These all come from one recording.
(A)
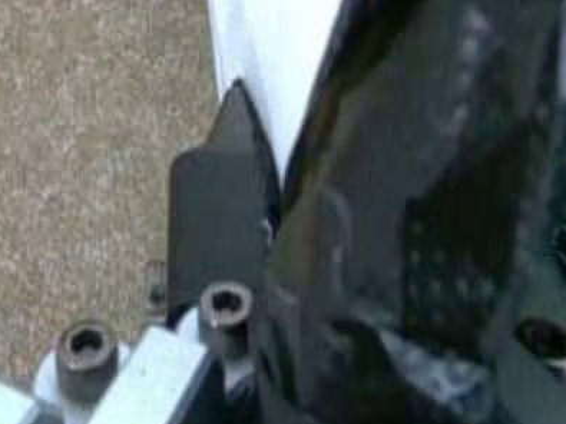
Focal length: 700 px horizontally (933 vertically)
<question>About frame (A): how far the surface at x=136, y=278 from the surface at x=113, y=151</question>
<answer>4.9cm.</answer>
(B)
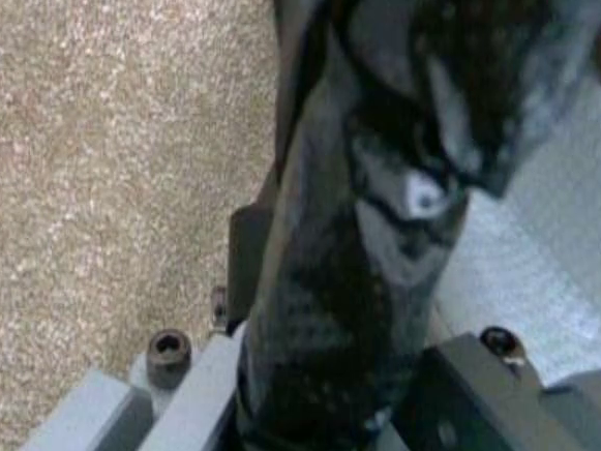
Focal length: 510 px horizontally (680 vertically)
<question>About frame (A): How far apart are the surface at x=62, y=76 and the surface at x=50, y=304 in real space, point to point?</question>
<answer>8.2cm.</answer>
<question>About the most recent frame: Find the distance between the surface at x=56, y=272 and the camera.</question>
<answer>23.5cm.</answer>
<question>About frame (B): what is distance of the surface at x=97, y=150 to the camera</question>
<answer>23.6cm.</answer>
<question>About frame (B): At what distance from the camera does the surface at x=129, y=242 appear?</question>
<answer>25.3cm.</answer>
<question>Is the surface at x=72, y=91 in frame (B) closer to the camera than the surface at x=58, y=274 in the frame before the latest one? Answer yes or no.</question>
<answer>Yes.</answer>
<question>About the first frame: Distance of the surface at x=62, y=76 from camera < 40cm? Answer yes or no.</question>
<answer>Yes.</answer>
